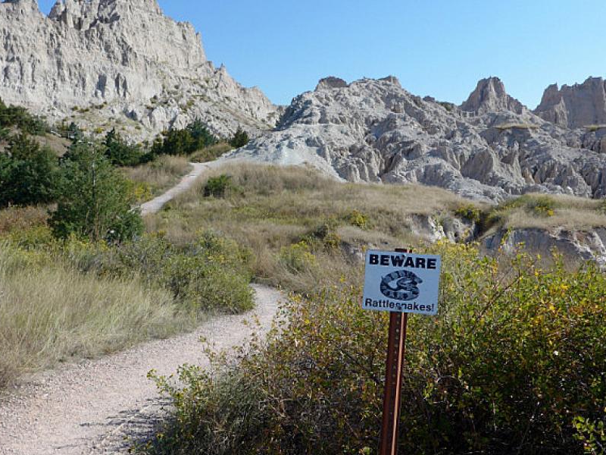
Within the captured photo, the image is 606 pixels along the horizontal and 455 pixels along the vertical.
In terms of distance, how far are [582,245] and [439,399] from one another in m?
15.8

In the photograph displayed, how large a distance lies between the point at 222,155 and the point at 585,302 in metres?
32.5

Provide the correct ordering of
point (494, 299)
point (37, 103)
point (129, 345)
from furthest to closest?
point (37, 103)
point (129, 345)
point (494, 299)

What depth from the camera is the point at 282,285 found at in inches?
397

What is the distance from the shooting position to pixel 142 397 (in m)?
4.23

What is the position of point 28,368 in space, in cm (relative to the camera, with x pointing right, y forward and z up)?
(-253, 421, -130)

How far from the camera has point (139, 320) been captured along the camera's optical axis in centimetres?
604

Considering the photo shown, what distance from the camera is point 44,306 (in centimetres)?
510

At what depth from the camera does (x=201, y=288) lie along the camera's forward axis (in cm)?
774

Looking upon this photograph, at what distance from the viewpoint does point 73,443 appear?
11.0 feet

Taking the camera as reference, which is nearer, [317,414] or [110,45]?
[317,414]

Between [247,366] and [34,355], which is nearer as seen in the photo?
[247,366]

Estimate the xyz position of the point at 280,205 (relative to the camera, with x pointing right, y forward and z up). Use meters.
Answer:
(-0.94, 19.45, 0.94)

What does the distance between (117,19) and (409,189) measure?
241 feet

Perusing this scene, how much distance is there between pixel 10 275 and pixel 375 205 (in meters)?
14.2

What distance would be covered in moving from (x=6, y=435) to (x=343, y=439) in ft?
8.23

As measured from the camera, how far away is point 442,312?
3.13m

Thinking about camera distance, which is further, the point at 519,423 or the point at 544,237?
the point at 544,237

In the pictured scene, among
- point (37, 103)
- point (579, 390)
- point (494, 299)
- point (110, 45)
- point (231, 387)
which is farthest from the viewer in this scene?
point (110, 45)

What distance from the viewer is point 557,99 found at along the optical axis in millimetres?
68881

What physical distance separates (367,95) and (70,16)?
5517 centimetres

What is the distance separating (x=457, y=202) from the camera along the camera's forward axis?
68.8 feet

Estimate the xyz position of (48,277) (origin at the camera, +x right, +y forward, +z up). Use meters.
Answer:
(-3.41, 6.14, -0.67)
